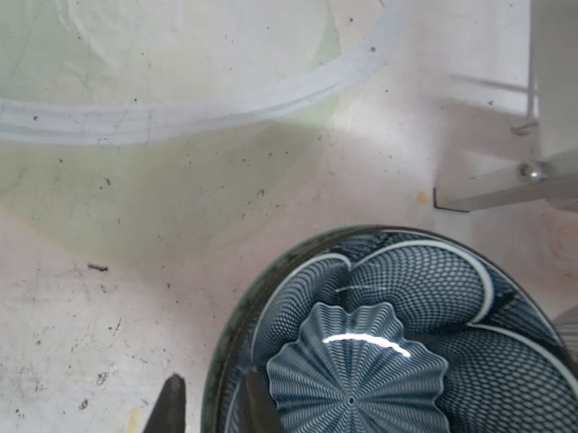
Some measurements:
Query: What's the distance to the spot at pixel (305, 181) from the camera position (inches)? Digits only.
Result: 7.8
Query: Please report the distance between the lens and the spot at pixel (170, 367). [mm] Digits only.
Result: 169
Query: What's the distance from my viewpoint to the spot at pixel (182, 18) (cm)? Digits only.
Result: 18.5
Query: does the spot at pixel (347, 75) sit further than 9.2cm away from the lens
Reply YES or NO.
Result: YES.
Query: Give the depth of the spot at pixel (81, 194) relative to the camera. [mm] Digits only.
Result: 163
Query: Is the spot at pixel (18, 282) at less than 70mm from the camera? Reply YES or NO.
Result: NO.
